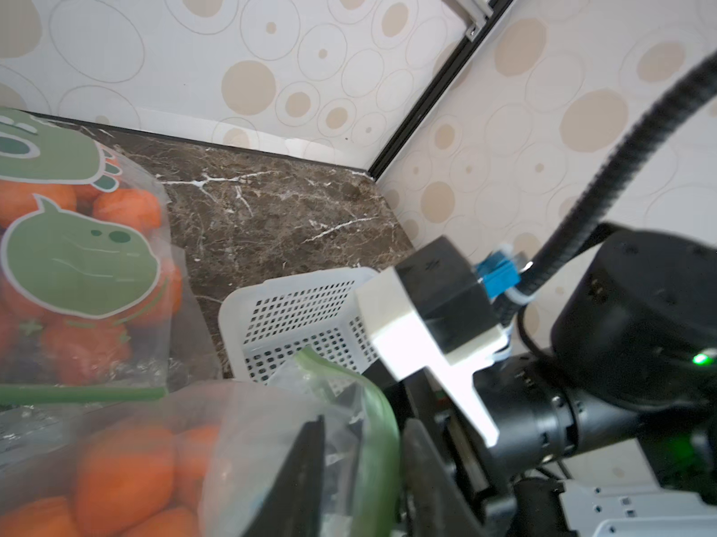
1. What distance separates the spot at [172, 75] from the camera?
The camera is 19.9 in from the spot at [172, 75].
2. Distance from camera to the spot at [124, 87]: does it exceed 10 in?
yes
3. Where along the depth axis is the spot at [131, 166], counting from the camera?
That's 15.5 in.
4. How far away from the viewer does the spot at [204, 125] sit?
Close to 23.4 in.
